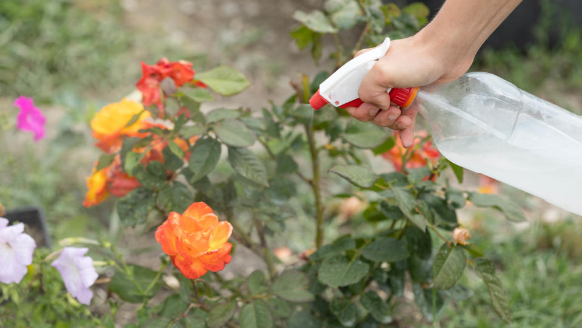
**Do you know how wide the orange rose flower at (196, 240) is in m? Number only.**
0.069

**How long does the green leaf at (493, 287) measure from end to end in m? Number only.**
0.072

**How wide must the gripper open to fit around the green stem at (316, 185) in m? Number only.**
0.009

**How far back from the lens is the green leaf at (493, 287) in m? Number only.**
0.822

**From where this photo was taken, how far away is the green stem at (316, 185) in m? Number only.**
0.980

